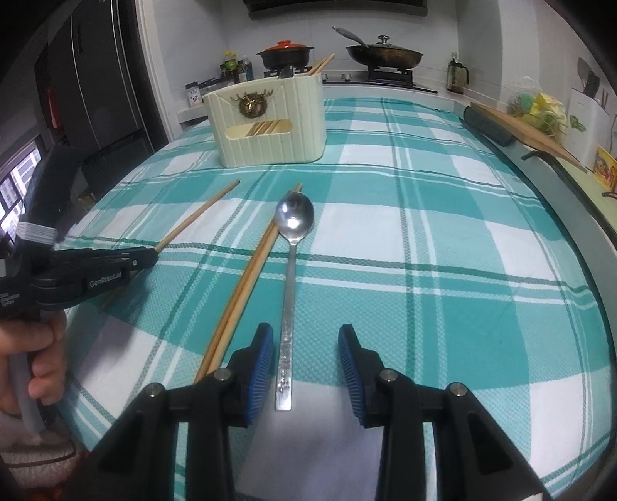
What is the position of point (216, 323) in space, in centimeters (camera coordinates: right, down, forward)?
(-6.2, 4.0, 15.6)

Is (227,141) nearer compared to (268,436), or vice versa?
(268,436)

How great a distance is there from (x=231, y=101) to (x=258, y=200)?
150 millimetres

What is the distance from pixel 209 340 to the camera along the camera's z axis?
0.147 meters

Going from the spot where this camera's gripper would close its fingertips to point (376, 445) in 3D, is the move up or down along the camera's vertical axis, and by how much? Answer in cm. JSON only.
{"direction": "down", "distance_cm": 5.7}

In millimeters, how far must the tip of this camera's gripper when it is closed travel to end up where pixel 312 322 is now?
22

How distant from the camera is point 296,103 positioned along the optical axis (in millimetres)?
243

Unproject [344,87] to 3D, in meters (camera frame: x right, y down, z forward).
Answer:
(0.126, -0.558, 0.577)

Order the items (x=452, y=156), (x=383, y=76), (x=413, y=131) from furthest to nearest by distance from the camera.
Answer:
(x=383, y=76) > (x=413, y=131) > (x=452, y=156)

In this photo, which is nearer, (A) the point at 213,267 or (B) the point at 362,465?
(B) the point at 362,465

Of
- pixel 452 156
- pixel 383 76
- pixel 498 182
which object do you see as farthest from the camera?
pixel 383 76

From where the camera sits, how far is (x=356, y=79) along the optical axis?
2.368 feet

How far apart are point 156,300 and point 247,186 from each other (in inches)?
6.91

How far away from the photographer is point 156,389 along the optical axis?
0.066 m

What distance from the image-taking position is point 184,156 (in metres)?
0.421

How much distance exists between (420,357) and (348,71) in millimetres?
1339

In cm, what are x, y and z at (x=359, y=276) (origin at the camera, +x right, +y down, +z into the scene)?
(4.1, 0.7, 17.2)

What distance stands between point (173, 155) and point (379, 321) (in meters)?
0.548

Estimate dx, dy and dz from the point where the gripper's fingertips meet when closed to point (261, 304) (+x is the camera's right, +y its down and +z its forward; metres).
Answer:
(-0.031, -0.010, 0.035)

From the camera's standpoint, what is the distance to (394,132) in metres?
0.384

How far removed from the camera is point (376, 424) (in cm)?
6.5

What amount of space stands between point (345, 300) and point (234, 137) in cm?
27.5

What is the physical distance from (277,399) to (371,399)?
6.8 centimetres

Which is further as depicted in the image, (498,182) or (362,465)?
(498,182)

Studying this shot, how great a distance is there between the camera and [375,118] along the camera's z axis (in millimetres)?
459

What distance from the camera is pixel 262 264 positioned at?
18.6 centimetres

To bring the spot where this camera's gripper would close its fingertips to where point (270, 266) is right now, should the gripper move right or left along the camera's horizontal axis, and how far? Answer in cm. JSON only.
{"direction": "left", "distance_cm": 2.8}
